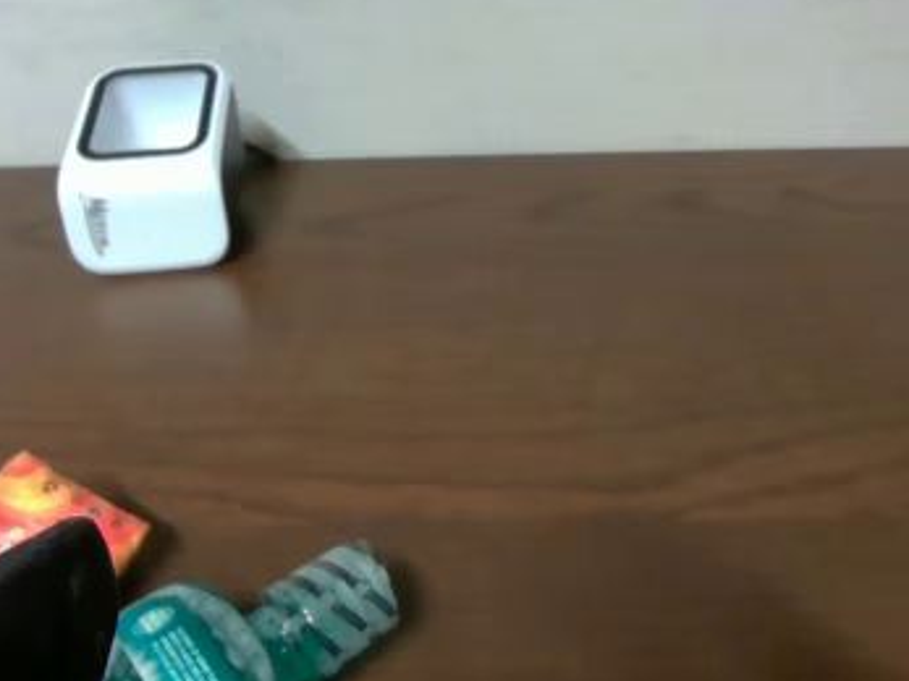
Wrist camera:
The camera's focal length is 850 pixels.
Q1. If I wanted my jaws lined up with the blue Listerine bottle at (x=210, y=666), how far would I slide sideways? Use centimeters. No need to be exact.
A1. It comes to 8cm to the left.

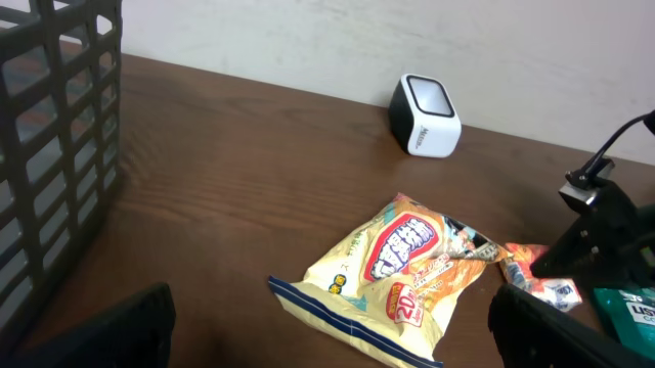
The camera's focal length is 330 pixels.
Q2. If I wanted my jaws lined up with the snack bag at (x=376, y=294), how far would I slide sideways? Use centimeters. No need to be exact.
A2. It comes to 4cm to the right.

